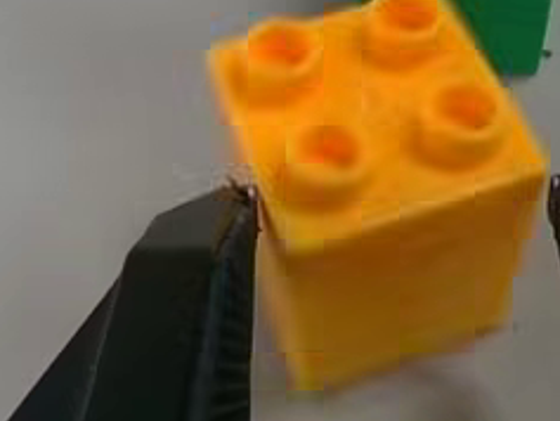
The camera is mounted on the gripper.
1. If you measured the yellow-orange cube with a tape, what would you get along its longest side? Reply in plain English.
It comes to about 4.7cm.
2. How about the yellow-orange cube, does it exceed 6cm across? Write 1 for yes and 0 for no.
0
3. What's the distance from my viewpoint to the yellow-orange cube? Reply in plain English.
Somewhere near 9.9cm.
